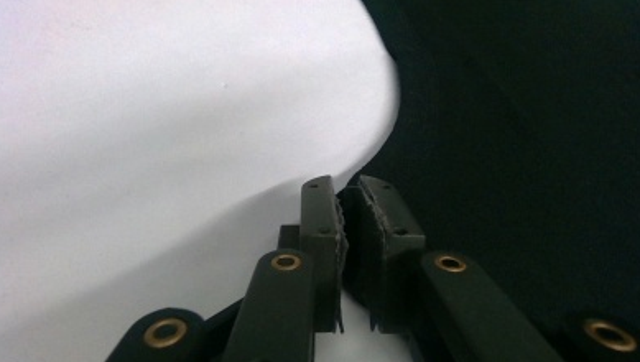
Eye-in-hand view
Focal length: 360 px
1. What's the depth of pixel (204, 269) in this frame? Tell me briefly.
From the viewpoint of this photo, pixel (204, 269) is 10.0 cm away.
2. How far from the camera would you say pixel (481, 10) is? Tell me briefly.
Pixel (481, 10) lies at roughly 18.6 cm from the camera.
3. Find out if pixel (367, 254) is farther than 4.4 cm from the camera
yes
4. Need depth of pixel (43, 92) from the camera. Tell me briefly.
The range from the camera to pixel (43, 92) is 10.9 cm.
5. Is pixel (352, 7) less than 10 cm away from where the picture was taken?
no
